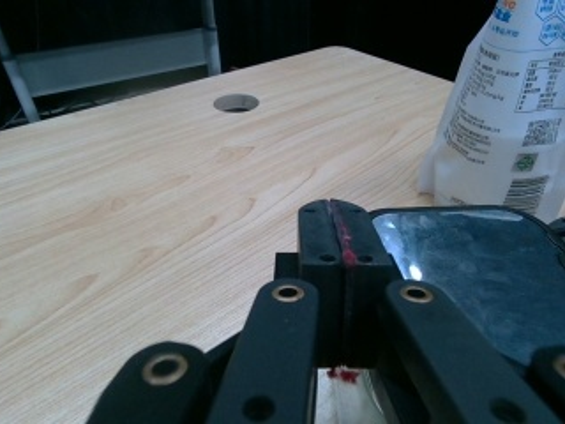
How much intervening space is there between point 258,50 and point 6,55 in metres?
0.985

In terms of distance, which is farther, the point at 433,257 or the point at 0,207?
the point at 0,207

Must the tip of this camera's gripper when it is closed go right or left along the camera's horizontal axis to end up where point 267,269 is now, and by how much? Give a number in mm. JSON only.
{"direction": "left", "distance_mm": 22}

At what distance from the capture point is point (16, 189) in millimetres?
290

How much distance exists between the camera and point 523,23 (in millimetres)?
178

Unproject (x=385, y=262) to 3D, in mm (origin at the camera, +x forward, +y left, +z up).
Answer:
(80, -22, -11)

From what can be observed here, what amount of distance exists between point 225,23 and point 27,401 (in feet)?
5.620

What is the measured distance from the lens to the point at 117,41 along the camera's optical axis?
55.15 inches

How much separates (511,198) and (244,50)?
1755 mm

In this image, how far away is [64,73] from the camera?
1.363m

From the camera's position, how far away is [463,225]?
12.0 centimetres

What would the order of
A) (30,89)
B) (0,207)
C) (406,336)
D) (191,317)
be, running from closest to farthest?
(406,336), (191,317), (0,207), (30,89)

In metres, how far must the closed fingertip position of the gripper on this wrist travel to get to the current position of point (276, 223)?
0.154

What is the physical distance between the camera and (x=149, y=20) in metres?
1.467

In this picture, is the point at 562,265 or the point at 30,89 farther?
the point at 30,89

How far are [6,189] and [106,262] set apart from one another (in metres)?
0.125

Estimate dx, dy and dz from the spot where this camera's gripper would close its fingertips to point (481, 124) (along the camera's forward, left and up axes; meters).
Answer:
(0.102, -0.100, 0.056)

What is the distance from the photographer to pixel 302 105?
0.414 metres

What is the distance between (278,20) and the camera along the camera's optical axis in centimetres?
160.9

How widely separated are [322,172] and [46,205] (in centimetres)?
20.8

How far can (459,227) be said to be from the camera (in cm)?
11.9

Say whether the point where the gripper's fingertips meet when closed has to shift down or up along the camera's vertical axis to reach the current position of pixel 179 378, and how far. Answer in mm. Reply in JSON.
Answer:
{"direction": "down", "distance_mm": 17}

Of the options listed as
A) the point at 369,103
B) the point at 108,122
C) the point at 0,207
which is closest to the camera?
the point at 0,207

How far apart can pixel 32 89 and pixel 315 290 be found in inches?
62.88

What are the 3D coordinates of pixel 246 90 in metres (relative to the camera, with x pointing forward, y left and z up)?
(0.443, 0.042, 0.140)

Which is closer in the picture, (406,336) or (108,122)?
(406,336)

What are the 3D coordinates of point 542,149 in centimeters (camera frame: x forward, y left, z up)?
(21.5, -14.9, 3.6)
